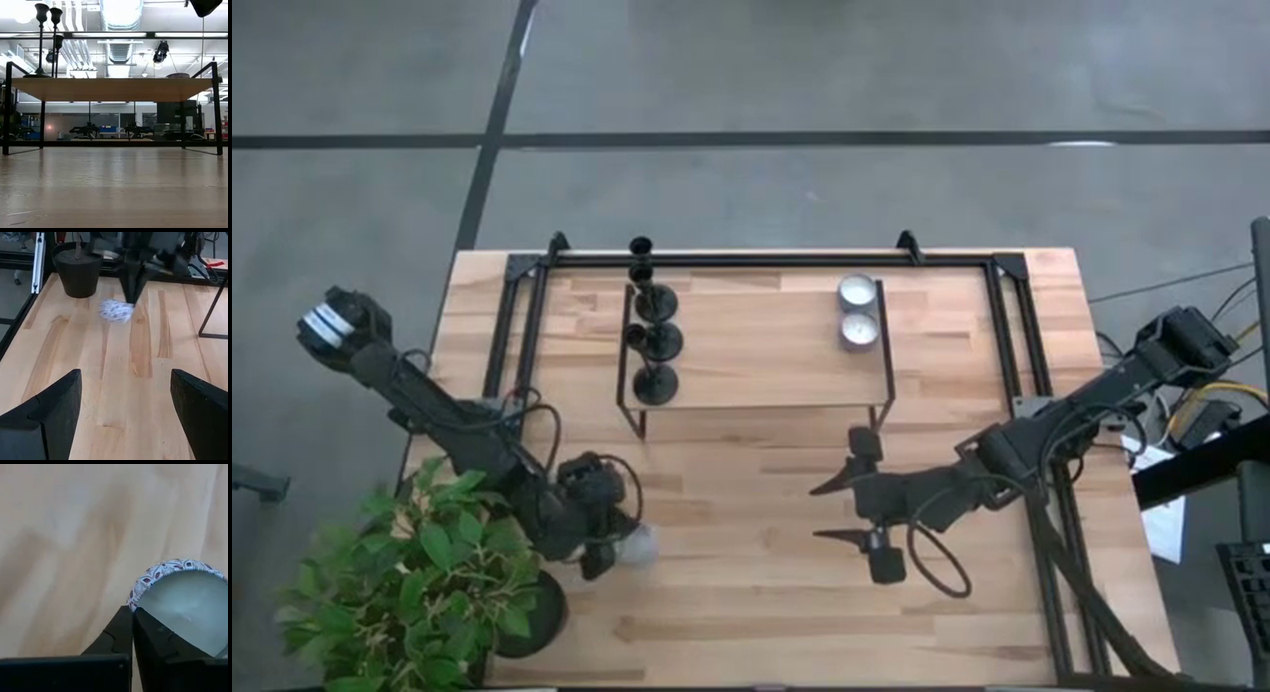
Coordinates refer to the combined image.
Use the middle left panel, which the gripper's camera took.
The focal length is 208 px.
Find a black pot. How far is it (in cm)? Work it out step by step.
Position in the image: (77, 273)
Edges: (60, 276), (102, 259)
Span in pixels = sqrt((102 - 60)^2 + (276 - 259)^2) = 45 px
Actual span ≈ 10.3 cm
Depth = focal length * actual span / span in pixels = 208 * 10.3 / 45 = 47.6 cm
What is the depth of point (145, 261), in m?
0.350
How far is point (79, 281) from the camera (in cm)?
47.0
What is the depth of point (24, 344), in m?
0.399
